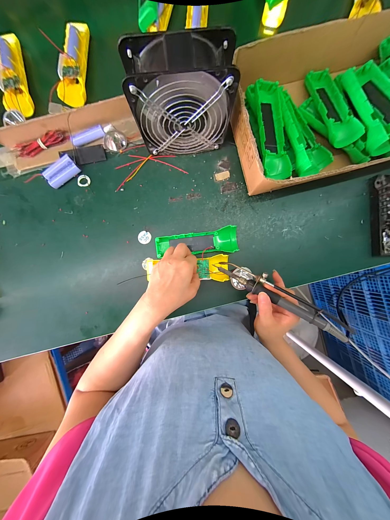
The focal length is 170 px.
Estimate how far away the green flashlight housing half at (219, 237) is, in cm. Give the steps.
Edges: (155, 246), (236, 238)
True span: about 16.5 cm
Apparent span = sqrt((236 - 155)^2 + (246 - 238)^2) = 81 px
Distance from the camera = focal length * true span / apparent span = 170 * 16.5 / 81 = 34.6 cm
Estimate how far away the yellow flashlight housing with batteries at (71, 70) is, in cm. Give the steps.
Edges: (75, 22), (70, 107)
True span: about 17.4 cm
Apparent span = sqrt((75 - 70)^2 + (107 - 22)^2) = 85 px
Distance from the camera = focal length * true span / apparent span = 170 * 17.4 / 85 = 34.8 cm
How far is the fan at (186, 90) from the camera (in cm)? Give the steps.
Edges: (179, 30), (179, 154)
True span: about 20.3 cm
Apparent span = 154 - 30 = 124 px
Distance from the camera = focal length * true span / apparent span = 170 * 20.3 / 124 = 27.8 cm
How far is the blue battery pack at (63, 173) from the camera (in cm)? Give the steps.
Edges: (47, 183), (74, 162)
True span: about 7.0 cm
Apparent span = sqrt((74 - 47)^2 + (183 - 162)^2) = 34 px
Distance from the camera = focal length * true span / apparent span = 170 * 7.0 / 34 = 35.0 cm
